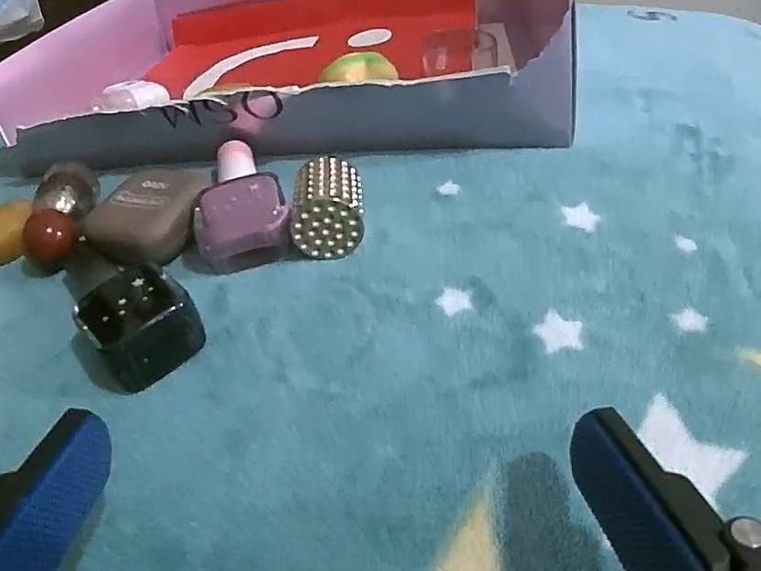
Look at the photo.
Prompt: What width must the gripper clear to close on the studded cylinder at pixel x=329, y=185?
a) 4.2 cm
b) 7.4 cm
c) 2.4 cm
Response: c

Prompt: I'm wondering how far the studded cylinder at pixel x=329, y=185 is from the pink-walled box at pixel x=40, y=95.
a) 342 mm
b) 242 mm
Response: b

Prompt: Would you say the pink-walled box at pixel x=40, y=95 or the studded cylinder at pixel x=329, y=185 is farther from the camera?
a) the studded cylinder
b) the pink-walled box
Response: b

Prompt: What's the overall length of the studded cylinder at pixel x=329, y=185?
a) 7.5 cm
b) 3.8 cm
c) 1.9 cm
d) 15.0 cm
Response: b

